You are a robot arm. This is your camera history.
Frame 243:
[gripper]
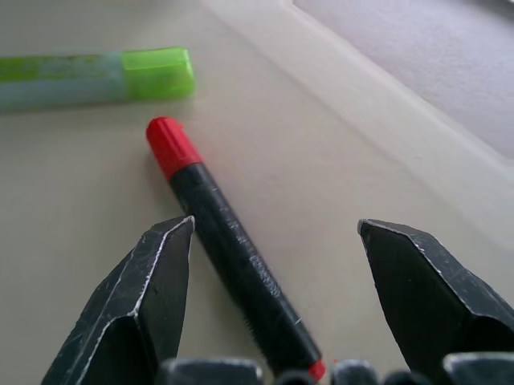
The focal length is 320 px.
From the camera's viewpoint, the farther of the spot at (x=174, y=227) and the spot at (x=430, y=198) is the spot at (x=430, y=198).
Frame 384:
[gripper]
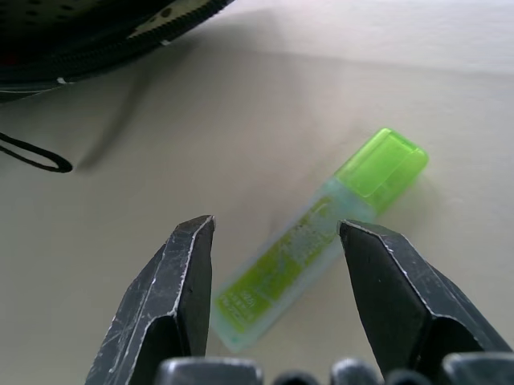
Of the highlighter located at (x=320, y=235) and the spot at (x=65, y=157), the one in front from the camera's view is the highlighter located at (x=320, y=235).
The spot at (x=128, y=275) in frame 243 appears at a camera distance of 65 millimetres.
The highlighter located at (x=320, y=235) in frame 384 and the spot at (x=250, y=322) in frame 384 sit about 43 millimetres from each other.
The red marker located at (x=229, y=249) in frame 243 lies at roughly 120 millimetres from the camera.
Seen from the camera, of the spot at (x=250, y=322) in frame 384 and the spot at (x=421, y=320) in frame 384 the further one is the spot at (x=250, y=322) in frame 384.
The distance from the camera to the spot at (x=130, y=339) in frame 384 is 54 millimetres.
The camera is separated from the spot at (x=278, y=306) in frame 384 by 121 millimetres.
